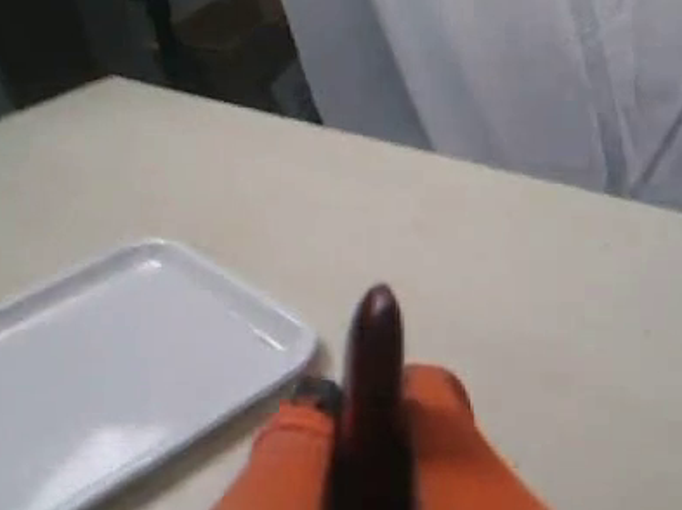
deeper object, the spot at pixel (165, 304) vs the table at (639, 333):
spot at pixel (165, 304)
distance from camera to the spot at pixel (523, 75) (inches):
28.0
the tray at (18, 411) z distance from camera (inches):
17.8
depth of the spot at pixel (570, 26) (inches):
25.6
